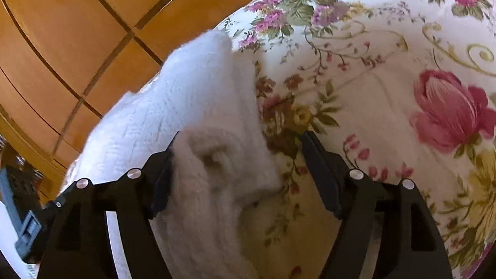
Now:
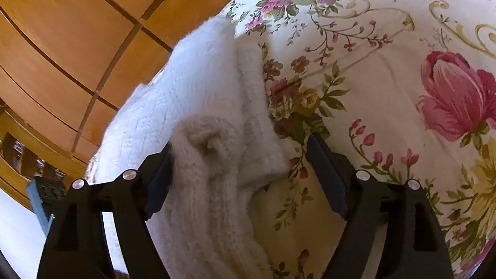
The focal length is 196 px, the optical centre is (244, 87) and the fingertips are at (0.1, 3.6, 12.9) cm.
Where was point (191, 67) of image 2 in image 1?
[190, 78]
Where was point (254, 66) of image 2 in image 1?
[248, 82]
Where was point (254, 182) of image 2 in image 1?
[245, 198]
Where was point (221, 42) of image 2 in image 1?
[220, 55]
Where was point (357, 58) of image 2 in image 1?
[351, 77]
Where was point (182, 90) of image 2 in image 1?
[180, 101]
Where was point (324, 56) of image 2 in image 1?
[318, 75]
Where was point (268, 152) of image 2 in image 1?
[261, 167]
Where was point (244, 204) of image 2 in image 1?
[235, 219]
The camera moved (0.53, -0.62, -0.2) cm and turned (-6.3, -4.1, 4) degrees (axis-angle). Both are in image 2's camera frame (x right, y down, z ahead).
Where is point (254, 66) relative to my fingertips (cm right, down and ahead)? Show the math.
In image 1: (248, 82)
Lens distortion: small
Without the rotation = (248, 82) rotated by (6.3, 4.1, -4) degrees = (261, 59)
Parallax in x = 261 - 254 = 7 px, too small to triangulate
Depth: about 18.8 cm
Right of the camera = (x - centre x) * depth / focal length = (254 - 244) * 18.8 / 196 = 1.0 cm
Down from the camera = (y - centre y) * depth / focal length = (66 - 87) * 18.8 / 196 = -2.0 cm
Offset = (right, down, depth) - fingertips = (1.0, -2.0, 18.8) - (0.1, 3.6, 12.9) = (0.9, -5.6, 5.9) cm
Would closing now pinch that exact spot? no
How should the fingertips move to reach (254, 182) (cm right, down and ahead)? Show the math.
In image 1: (245, 198)
Lens distortion: too large to triangulate
Depth: about 11.5 cm
Right of the camera: about 0.6 cm
Down from the camera: about 6.1 cm
Offset = (right, down, depth) - fingertips = (0.6, 6.1, 11.5) - (0.1, 3.6, 12.9) = (0.5, 2.5, -1.4) cm
Would closing now pinch that exact spot? no
